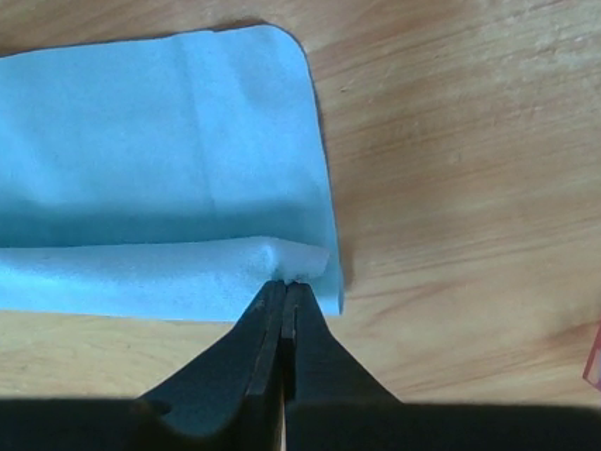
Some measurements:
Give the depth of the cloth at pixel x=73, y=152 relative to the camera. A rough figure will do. 158 millimetres.
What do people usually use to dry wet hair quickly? A hair dryer
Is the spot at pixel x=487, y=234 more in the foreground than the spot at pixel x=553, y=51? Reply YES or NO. NO.
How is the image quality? The image is fairly bright but a little soft, with limited fine detail.
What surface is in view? A light brown wood-grain surface
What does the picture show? A dark gripper is at the folded edge of a light blue cloth lying on a wooden surface, with part of a reddish object at the right edge.
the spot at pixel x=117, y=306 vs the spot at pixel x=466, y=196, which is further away The spot at pixel x=117, y=306.
